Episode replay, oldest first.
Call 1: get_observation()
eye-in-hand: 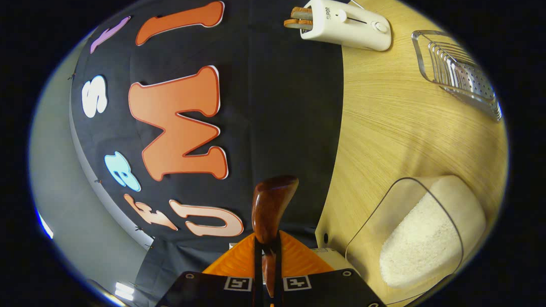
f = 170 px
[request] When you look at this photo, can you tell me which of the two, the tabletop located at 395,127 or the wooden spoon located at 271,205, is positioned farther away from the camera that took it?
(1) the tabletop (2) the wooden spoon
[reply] 1
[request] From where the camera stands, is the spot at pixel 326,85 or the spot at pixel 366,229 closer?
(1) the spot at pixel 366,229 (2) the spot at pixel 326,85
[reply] 1
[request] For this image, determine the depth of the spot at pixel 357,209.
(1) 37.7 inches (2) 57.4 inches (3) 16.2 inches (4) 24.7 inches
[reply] 3
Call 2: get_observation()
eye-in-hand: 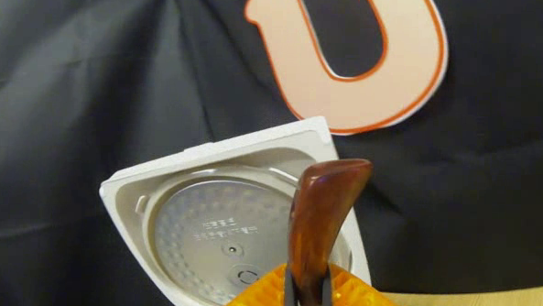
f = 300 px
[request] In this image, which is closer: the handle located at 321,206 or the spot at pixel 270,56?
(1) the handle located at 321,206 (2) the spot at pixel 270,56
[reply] 1
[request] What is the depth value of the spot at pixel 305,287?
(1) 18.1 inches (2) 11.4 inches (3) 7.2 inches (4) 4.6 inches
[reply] 4
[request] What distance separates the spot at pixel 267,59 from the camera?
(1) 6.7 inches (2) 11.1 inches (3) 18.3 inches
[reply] 3
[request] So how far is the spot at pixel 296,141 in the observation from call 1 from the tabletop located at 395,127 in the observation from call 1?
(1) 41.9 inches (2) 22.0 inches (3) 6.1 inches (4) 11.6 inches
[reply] 4
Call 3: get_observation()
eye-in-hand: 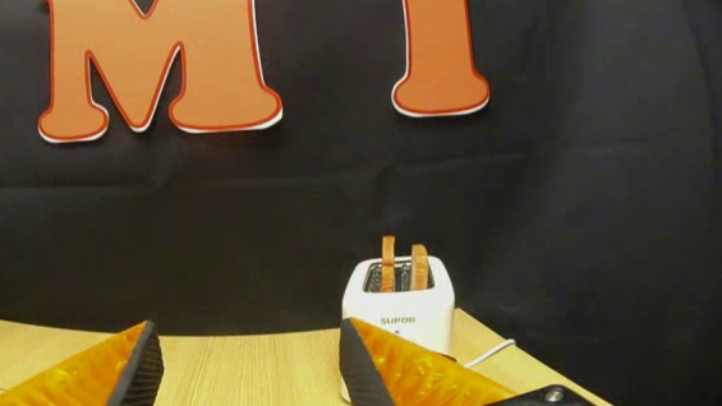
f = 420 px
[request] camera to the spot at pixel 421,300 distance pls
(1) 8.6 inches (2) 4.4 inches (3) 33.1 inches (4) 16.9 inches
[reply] 4
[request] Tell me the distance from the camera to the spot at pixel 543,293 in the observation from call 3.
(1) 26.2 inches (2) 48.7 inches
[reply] 1
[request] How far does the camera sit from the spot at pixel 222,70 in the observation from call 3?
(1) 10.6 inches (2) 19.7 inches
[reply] 2
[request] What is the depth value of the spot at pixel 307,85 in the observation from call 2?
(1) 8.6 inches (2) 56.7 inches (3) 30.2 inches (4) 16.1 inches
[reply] 4
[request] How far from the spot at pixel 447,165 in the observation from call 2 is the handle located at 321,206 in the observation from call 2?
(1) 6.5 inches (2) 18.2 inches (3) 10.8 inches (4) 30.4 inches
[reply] 3
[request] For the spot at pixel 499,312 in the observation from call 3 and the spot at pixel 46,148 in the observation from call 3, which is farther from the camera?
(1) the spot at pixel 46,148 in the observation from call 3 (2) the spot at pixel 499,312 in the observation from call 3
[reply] 2
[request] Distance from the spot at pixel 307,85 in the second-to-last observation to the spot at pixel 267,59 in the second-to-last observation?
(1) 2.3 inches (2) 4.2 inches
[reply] 2
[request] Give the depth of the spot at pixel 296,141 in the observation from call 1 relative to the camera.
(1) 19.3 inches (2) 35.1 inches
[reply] 1
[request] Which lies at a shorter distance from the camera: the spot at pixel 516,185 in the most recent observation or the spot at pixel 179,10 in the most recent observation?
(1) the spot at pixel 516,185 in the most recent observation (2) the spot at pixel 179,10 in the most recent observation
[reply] 2
